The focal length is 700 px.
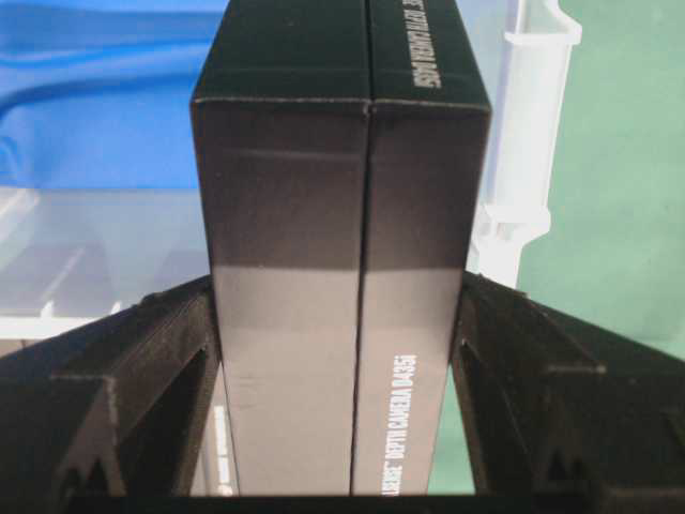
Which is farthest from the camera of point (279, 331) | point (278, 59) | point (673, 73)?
point (673, 73)

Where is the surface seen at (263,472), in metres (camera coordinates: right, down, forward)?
(-0.018, 0.050, 0.168)

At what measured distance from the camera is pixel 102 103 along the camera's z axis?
0.390 metres

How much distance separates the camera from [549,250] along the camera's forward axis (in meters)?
0.472

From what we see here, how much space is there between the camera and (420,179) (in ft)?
0.406

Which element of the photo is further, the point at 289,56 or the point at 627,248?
the point at 627,248

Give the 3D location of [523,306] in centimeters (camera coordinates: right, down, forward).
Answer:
(3.2, 0.7, 12.1)

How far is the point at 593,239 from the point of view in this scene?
46.8cm

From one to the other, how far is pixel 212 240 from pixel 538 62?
176 mm

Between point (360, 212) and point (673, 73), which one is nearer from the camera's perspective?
point (360, 212)

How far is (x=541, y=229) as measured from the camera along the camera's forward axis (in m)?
0.286

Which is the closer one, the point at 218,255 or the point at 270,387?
the point at 218,255

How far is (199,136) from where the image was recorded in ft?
0.384

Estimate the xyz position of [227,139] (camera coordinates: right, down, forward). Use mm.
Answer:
(-19, -21, 117)

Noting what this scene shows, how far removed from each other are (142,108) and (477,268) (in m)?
0.212

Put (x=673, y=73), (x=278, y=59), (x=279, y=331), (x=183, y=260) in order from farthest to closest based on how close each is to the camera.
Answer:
(x=673, y=73) > (x=183, y=260) > (x=279, y=331) > (x=278, y=59)

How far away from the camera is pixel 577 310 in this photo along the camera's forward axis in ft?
1.613

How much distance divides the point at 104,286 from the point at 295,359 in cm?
21.1

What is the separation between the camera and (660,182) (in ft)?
1.481

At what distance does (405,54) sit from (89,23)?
11.67 inches

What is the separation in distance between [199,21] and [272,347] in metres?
0.272

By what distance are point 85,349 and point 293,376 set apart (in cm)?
6.3

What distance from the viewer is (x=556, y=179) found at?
1.480ft
